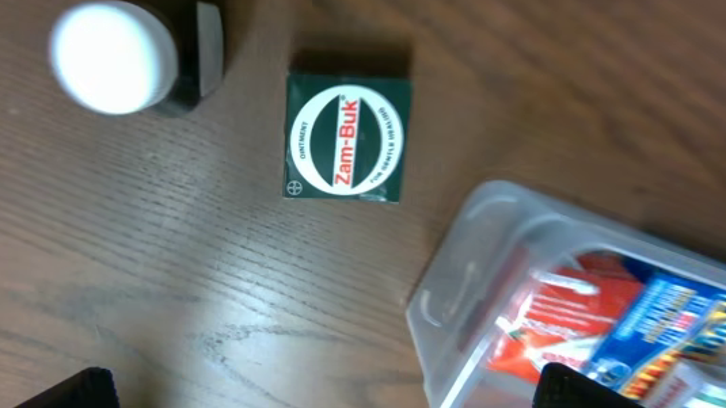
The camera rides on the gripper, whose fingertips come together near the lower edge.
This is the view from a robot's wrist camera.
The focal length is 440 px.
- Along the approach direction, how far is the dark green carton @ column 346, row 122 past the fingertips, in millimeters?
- About 146 millimeters
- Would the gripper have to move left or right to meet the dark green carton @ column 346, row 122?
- Right
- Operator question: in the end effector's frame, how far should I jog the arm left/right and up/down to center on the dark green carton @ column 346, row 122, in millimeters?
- Right: 15 millimeters; up: 26 millimeters
